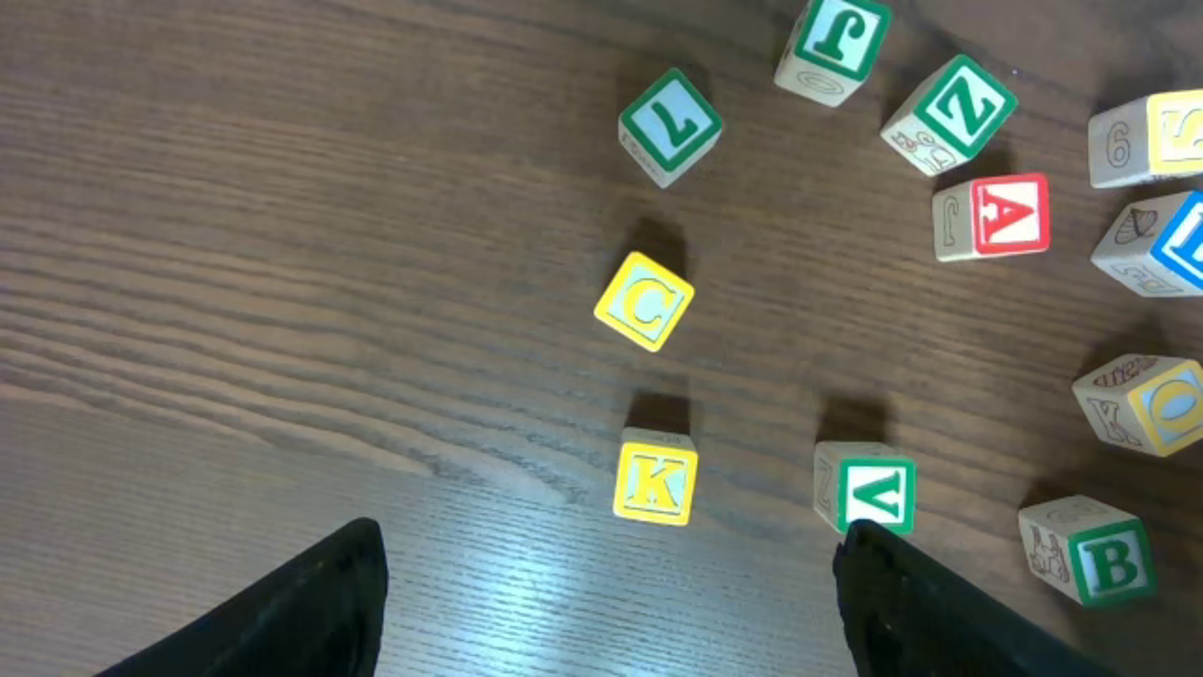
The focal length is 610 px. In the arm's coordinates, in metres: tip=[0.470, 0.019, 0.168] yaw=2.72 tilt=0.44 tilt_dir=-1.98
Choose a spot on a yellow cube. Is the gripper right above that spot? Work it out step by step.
Yellow cube: pixel (649, 294)
Spot straight below the gripper: (605, 410)
Error right in the image: about 0.016 m
Error up in the image: about 0.049 m
Image right, in the arm's axes = (cos(yaw), sin(yaw)) = (cos(2.72), sin(2.72)) = (-0.912, 0.409)
Image up, in the arm's axes = (-sin(yaw), cos(yaw)) = (-0.409, -0.912)
Move = error right * image right + error up * image up = 0.016 * (-0.912, 0.409) + 0.049 * (-0.409, -0.912) = (-0.035, -0.038) m
Target = tip + move = (0.470, 0.019) + (-0.035, -0.038) = (0.435, -0.019) m
Length of the move = sqrt((-0.035)^2 + (-0.038)^2) = 0.052 m
Lined up (within 0.02 m)? 0.052 >= 0.02, so no
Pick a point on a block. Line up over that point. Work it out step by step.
Block: pixel (1087, 551)
Spot straight below the gripper: (605, 410)
Error right in the image: about 0.189 m
Error up in the image: about -0.050 m
Image right, in the arm's axes = (cos(yaw), sin(yaw)) = (cos(2.72), sin(2.72)) = (-0.912, 0.409)
Image up, in the arm's axes = (-sin(yaw), cos(yaw)) = (-0.409, -0.912)
Move = error right * image right + error up * image up = 0.189 * (-0.912, 0.409) + (-0.050) * (-0.409, -0.912) = (-0.152, 0.123) m
Target = tip + move = (0.470, 0.019) + (-0.152, 0.123) = (0.318, 0.142) m
Length of the move = sqrt((-0.152)^2 + 0.123^2) = 0.196 m
Lined up before moving (within 0.02 m)? 0.196 >= 0.02, so no
